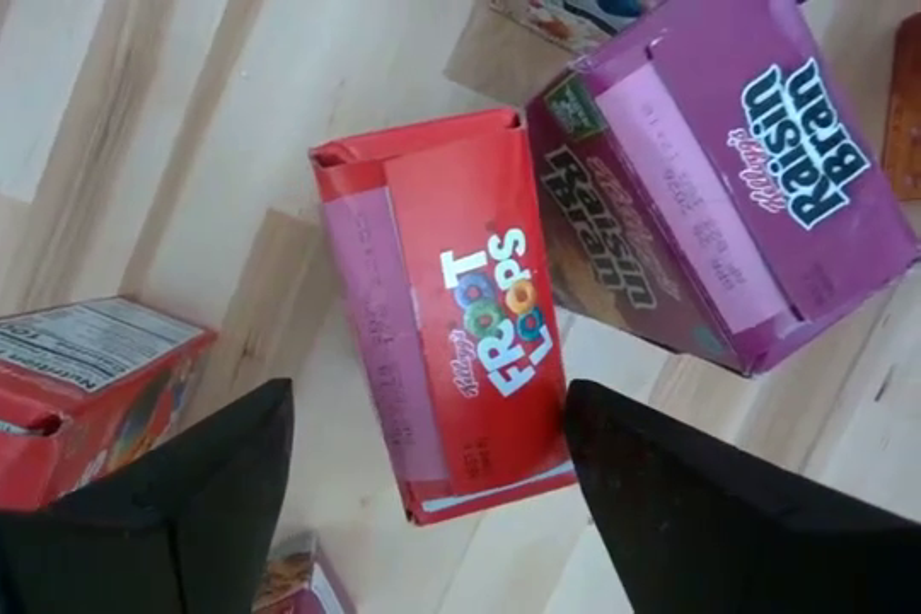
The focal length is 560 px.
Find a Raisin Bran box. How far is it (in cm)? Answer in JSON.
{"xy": [725, 171], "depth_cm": 10.1}
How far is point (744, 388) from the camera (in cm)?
23.2
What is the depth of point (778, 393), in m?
0.232
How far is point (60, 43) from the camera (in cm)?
21.5
